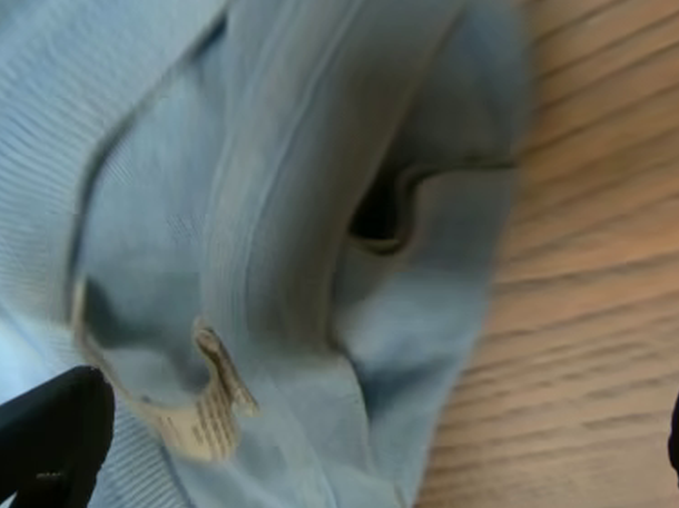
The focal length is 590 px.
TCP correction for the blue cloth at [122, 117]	Left: 7 centimeters / up: 3 centimeters
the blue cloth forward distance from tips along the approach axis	7 centimeters
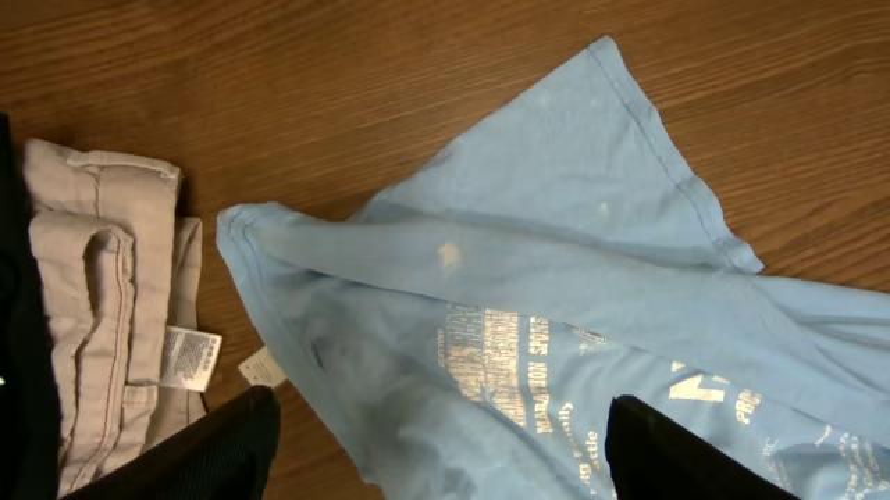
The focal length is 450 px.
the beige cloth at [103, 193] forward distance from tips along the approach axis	17 centimeters
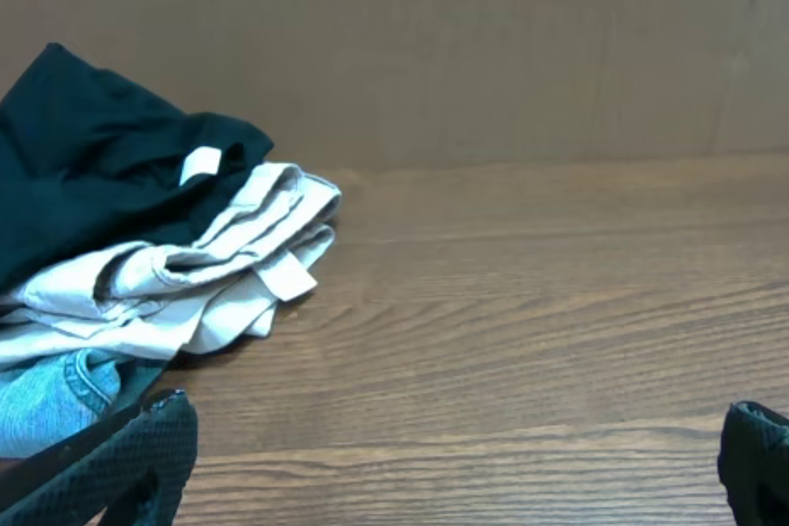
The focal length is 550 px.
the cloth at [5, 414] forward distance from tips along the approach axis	13 centimeters
